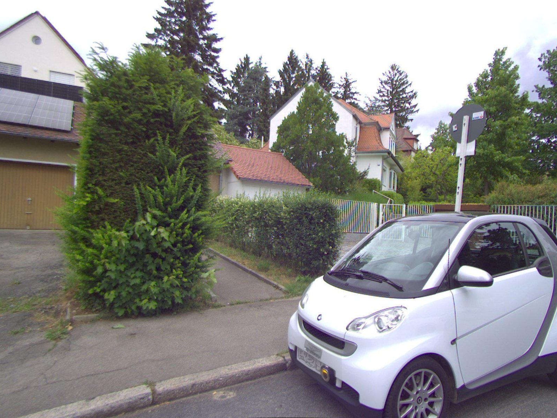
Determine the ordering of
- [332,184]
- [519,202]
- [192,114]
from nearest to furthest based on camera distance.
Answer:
[192,114] → [519,202] → [332,184]

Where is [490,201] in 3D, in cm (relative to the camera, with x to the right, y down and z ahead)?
(837, -29, 1327)

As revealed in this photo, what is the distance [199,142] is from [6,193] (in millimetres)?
9770

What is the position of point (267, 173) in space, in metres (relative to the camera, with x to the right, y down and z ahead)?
(-0.45, -1.38, 14.02)

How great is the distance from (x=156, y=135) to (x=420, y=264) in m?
3.72

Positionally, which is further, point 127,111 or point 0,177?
point 0,177

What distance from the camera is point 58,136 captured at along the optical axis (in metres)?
11.2

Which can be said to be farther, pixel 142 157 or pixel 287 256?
pixel 287 256

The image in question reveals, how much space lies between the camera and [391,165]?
33087 millimetres

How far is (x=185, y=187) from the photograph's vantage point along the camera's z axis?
483cm

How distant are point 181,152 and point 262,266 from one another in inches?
132

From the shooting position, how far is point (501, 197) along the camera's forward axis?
12.8m

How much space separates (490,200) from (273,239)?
32.4 ft

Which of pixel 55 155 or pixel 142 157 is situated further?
pixel 55 155

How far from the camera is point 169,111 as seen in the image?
15.2ft

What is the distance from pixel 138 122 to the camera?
4658mm

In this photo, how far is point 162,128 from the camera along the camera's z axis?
15.6ft

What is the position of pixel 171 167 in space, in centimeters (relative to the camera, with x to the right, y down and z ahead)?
(-148, -55, 479)

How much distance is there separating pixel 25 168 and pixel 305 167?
13.4m

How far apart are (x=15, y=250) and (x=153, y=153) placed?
5799 mm

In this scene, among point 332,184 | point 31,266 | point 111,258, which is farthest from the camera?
point 332,184

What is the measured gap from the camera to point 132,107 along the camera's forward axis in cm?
453

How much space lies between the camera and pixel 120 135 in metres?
4.52
